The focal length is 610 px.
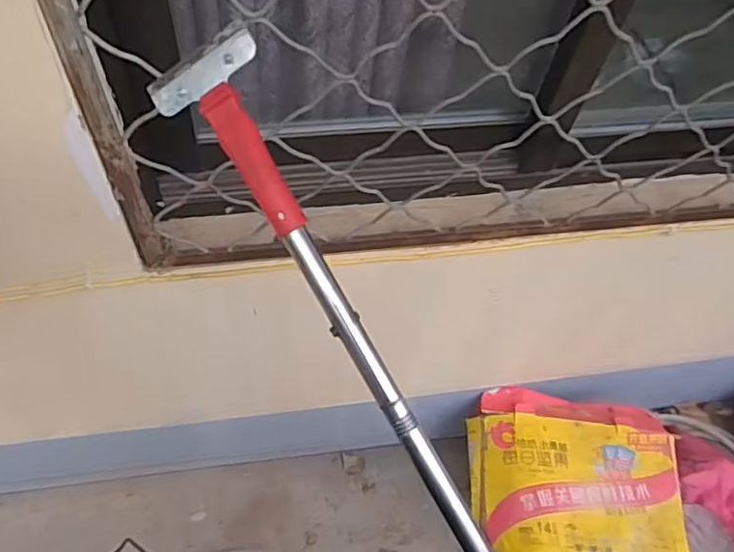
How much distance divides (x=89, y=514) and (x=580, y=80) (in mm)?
1633

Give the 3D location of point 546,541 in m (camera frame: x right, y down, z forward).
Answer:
(0.393, 0.585, 1.350)

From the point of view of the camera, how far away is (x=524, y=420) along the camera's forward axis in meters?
1.51

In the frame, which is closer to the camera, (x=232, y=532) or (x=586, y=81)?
(x=586, y=81)

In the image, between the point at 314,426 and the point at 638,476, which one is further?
the point at 314,426

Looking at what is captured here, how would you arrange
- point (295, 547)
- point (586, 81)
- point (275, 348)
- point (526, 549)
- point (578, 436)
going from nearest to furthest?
point (586, 81) → point (275, 348) → point (526, 549) → point (578, 436) → point (295, 547)

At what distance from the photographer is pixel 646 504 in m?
1.43

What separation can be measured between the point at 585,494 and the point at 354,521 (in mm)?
638

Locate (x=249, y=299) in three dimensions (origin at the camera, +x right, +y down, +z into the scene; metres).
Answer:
(-0.214, 0.043, 1.098)

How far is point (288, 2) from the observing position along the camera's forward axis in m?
0.93

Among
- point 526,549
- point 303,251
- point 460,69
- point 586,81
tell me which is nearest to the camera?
point 303,251

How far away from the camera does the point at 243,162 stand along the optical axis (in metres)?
0.49

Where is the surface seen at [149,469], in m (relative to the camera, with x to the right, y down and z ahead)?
(-0.622, 0.554, 1.708)

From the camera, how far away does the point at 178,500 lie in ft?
5.56

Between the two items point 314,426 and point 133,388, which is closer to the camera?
point 133,388

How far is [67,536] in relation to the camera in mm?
1636

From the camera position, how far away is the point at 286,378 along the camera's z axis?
117.6 cm

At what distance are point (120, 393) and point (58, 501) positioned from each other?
87.8cm

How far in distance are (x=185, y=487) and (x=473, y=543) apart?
54.81 inches

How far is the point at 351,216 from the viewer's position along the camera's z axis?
38.05 inches

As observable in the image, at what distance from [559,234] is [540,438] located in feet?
2.25

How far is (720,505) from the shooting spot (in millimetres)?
1641

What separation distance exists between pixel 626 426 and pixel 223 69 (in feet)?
4.55
